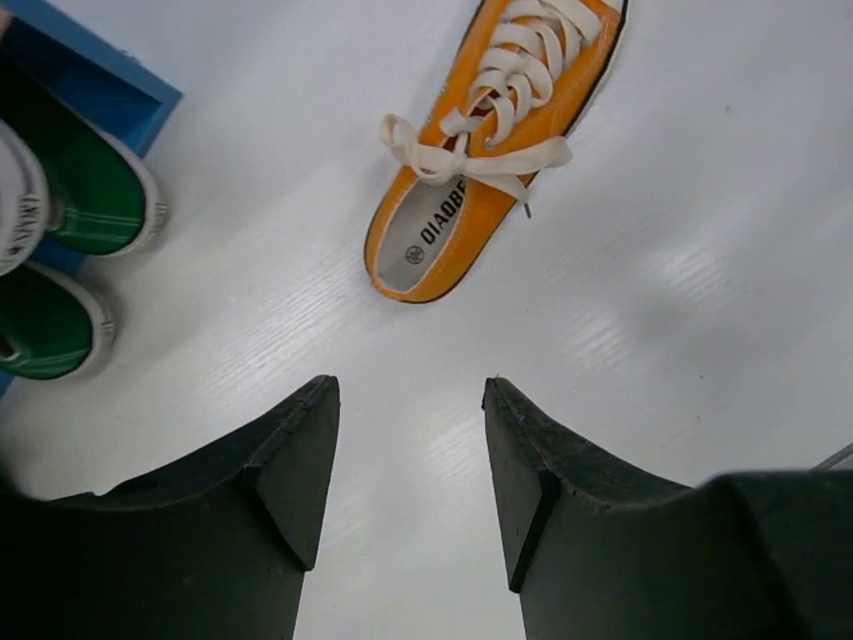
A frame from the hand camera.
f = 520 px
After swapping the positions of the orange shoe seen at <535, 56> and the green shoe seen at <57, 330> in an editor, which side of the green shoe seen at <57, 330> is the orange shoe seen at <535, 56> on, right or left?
Left.
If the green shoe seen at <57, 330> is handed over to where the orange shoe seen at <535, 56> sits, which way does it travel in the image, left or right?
Right.
